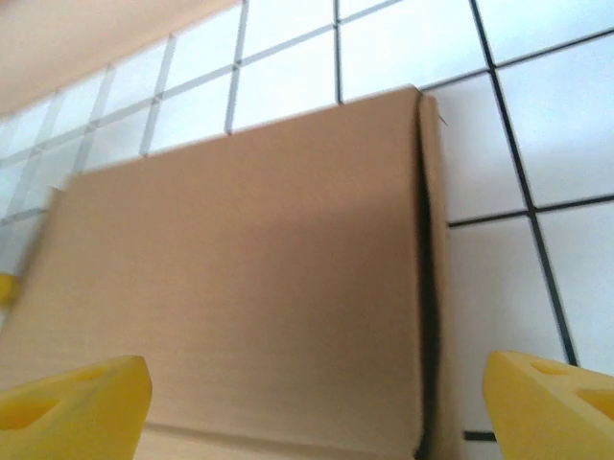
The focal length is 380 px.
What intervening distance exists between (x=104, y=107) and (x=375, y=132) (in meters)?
0.377

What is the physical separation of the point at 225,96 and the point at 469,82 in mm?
206

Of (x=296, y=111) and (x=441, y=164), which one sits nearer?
(x=441, y=164)

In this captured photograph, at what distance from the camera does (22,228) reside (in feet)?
1.335

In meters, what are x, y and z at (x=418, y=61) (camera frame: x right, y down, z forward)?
(0.077, -0.118, 0.259)

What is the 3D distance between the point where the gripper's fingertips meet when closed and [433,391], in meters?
0.086

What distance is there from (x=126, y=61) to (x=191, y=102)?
0.173m

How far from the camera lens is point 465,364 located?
0.173 meters

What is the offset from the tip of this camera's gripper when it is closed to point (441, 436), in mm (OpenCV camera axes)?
(52, 47, 58)

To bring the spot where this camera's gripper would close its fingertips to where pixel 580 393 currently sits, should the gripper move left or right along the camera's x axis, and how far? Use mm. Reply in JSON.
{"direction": "right", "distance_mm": 48}

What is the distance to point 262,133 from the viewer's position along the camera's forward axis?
9.08 inches

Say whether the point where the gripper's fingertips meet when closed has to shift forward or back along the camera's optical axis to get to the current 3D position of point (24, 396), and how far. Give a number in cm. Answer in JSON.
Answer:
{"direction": "back", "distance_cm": 2.2}

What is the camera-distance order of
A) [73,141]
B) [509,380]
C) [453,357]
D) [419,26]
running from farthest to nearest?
[73,141] → [419,26] → [453,357] → [509,380]

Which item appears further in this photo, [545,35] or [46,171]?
[46,171]

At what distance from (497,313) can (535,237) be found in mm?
42

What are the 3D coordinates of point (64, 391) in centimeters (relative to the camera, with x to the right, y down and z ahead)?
(-4.7, 3.0, 7.2)

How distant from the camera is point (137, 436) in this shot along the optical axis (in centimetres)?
8.8

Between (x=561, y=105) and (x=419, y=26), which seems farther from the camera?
(x=419, y=26)

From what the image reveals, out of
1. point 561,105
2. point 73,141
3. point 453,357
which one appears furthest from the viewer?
point 73,141

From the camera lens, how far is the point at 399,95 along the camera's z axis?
193 millimetres

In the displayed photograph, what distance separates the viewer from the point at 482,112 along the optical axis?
0.727ft

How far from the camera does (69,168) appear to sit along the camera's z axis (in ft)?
1.362

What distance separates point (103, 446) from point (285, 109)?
265 mm

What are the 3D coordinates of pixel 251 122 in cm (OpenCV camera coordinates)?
(-4.5, -9.2, 31.0)

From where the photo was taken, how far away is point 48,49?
497 mm

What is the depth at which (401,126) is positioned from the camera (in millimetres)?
187

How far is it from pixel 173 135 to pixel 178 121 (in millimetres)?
16
